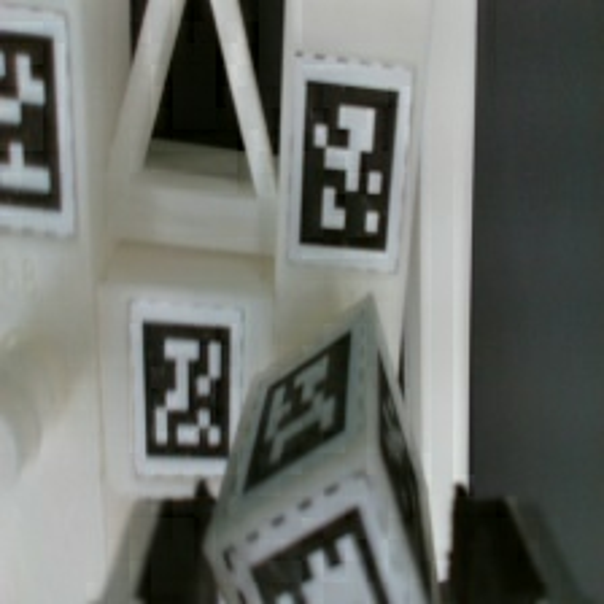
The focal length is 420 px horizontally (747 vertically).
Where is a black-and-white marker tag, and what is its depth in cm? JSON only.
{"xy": [187, 359], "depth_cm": 10.8}
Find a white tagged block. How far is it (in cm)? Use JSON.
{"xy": [322, 500], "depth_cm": 7.5}
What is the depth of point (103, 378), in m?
0.107
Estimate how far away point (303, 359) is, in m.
0.082
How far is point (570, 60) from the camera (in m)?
0.189
